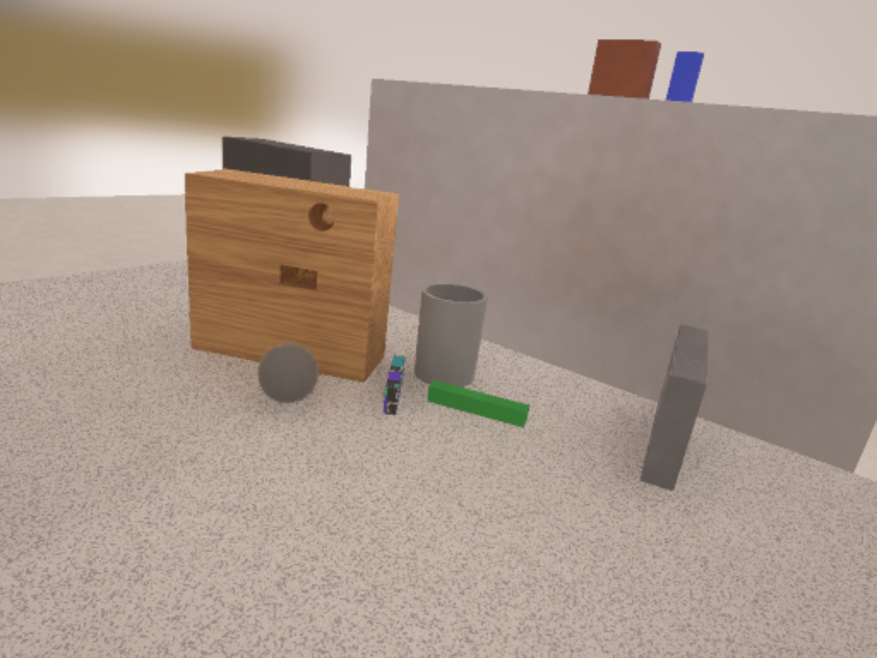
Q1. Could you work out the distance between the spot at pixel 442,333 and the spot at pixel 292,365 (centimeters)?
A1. 15 centimeters

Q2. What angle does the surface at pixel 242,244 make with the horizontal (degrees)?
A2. 90°

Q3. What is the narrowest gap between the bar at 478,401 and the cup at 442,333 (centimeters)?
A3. 2 centimeters

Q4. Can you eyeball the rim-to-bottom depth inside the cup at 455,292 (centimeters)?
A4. 9 centimeters

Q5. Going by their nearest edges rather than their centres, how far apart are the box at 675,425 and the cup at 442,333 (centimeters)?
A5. 18 centimeters

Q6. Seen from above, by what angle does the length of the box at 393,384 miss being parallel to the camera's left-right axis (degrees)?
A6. 89°

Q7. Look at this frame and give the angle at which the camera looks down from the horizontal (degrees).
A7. 20°

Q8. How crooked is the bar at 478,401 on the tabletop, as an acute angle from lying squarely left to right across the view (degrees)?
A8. 20°

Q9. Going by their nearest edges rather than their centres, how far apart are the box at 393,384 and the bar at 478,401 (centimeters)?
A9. 3 centimeters

